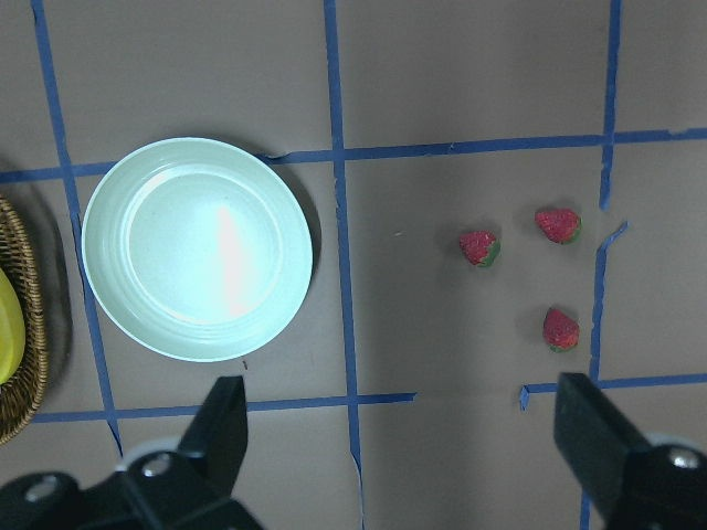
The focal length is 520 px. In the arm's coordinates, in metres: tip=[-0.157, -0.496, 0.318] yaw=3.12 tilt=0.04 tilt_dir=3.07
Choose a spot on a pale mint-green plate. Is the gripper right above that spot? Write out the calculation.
Pale mint-green plate: at (197, 248)
Spot straight below the gripper: (369, 233)
Error right in the picture ≈ -0.155 m
Error up in the picture ≈ -0.010 m
Picture right, in the arm's axes = (cos(yaw), sin(yaw)) = (cos(3.12), sin(3.12)) = (-1.000, 0.022)
Picture up, in the arm's axes = (-sin(yaw), cos(yaw)) = (-0.022, -1.000)
Move = error right × picture right + error up × picture up = -0.155 × (-1.000, 0.022) + (-0.010) × (-0.022, -1.000) = (0.155, 0.007) m
Goal = tip + move = (-0.157, -0.496) + (0.155, 0.007) = (-0.002, -0.489) m
Distance to move = √(0.155² + 0.007²) = 0.155 m
Lined up (within 0.02 m)? 0.155 ≥ 0.02, so no
